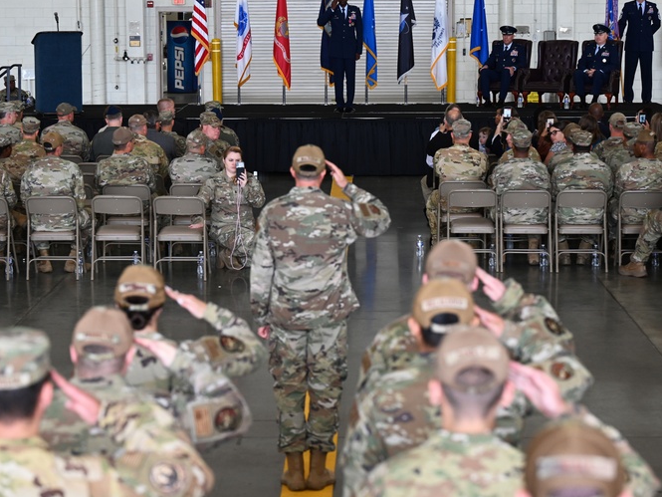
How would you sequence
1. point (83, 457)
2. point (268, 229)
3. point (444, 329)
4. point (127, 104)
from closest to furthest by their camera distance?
point (83, 457)
point (444, 329)
point (268, 229)
point (127, 104)

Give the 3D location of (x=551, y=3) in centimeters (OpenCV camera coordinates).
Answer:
(403, -449, 2313)

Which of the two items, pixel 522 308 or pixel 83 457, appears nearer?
pixel 83 457

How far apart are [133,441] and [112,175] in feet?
29.8

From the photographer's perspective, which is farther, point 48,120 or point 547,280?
point 48,120

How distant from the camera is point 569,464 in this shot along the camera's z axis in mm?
2558

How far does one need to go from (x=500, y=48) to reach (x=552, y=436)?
16.9 metres

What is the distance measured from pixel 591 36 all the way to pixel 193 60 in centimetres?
745

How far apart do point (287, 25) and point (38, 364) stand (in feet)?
59.3

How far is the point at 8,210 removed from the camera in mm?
11512

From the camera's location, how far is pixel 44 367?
128 inches

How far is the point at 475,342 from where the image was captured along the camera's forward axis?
314 cm

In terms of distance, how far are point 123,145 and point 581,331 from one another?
4957 millimetres

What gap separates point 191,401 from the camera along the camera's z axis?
3.96 meters

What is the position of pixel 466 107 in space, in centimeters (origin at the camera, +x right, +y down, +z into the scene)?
(213, -223, 1986)

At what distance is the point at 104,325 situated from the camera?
12.1ft

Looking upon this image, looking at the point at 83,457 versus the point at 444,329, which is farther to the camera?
the point at 444,329

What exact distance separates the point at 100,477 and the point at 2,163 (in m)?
10.2

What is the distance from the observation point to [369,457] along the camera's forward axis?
12.4 feet

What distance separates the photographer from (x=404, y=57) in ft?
67.4

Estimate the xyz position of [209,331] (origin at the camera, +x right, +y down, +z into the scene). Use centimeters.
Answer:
(-96, 65, 991)

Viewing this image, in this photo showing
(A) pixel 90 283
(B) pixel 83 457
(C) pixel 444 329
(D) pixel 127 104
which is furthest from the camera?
(D) pixel 127 104

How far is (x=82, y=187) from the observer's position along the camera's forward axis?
1166 centimetres
